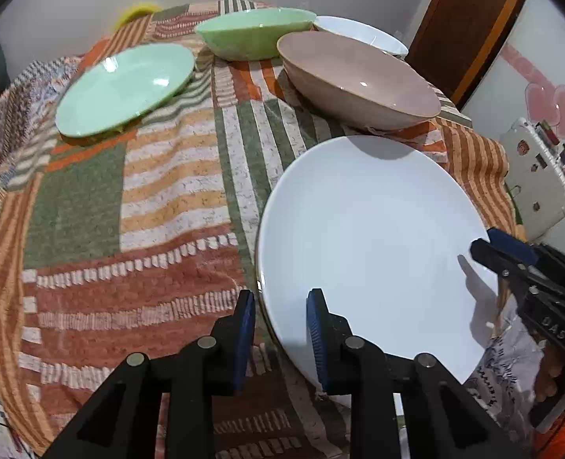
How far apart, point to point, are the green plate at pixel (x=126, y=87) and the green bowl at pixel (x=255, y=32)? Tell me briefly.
I get 16.7 cm.
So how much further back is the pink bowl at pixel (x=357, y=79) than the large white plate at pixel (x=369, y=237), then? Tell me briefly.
Around 6.5 cm, I think.
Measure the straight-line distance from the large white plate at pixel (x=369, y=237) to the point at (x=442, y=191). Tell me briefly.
That's roughly 9.0 cm.
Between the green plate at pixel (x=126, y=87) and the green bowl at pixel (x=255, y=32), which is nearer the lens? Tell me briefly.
The green bowl is closer.
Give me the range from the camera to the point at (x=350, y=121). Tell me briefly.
The camera is 17.2 cm from the point at (x=350, y=121).
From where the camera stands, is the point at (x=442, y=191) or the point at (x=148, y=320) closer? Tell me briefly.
Closer: the point at (x=148, y=320)
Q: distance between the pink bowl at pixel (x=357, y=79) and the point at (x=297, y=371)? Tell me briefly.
It comes to 27.2 cm.
